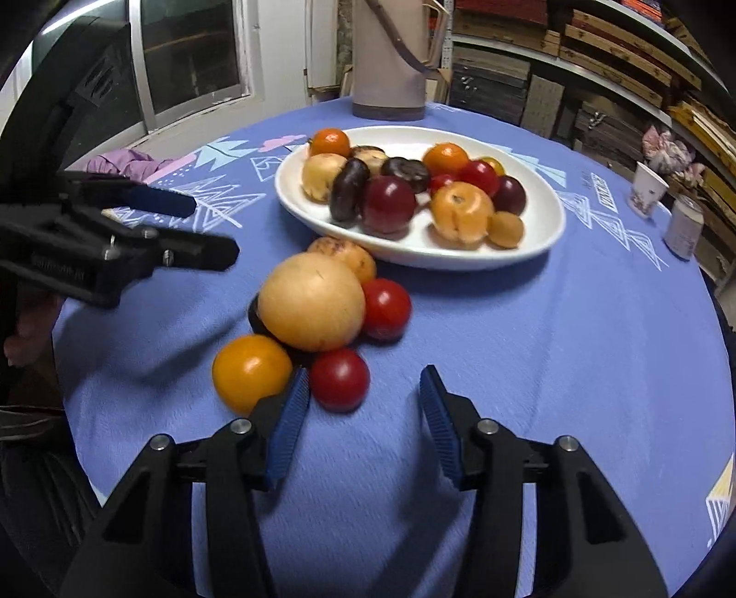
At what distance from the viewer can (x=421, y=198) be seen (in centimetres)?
22.8

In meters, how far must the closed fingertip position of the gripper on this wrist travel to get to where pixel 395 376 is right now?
0.02

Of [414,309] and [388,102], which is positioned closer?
[414,309]

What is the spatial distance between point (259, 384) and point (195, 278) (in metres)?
0.13

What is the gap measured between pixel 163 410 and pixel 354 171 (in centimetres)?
19.3

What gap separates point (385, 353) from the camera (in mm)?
146

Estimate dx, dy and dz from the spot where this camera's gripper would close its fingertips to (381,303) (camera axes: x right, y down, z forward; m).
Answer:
(0.007, -0.036, 0.005)

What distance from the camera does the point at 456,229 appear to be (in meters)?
0.17

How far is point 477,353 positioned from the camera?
14.4cm

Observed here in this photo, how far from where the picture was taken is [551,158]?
392 mm

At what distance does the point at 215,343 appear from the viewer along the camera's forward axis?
0.15 m

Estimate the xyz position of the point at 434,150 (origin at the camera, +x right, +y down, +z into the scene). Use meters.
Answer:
(0.063, -0.135, 0.219)

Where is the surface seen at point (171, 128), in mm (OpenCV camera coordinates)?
(-849, -770, 851)

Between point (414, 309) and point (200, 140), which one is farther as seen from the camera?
point (200, 140)

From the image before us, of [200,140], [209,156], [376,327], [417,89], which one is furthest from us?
[200,140]

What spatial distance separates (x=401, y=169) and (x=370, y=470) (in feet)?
0.65

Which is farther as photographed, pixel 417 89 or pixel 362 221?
pixel 417 89

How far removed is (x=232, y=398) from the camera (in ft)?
0.33

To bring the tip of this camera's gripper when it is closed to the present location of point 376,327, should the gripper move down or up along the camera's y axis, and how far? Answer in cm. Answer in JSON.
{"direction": "up", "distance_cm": 2.5}

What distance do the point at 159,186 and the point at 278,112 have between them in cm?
128.1

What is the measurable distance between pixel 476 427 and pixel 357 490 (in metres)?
0.06

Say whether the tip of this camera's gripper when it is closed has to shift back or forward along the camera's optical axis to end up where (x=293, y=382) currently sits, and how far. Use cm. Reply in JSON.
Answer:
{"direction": "back", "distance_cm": 2.4}

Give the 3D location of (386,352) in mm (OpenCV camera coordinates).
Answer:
(12, 26, 146)

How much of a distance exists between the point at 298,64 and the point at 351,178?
1.56m

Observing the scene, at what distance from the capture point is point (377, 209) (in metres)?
0.18

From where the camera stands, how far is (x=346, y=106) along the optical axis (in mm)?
556

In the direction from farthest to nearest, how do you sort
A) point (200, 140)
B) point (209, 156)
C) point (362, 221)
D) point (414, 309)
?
point (200, 140) → point (209, 156) → point (362, 221) → point (414, 309)
